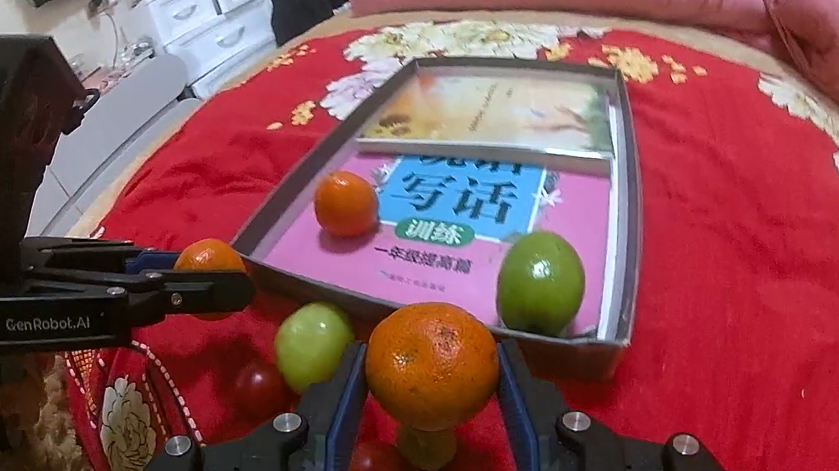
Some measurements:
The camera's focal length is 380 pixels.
The width across the green fruit @ column 541, row 273 works out to 3.7 centimetres.
The estimated width of the orange @ column 432, row 361 is 3.7 centimetres.
Of the pair the orange @ column 432, row 361 and the grey shallow box @ column 585, row 356, the one farther out is the grey shallow box.
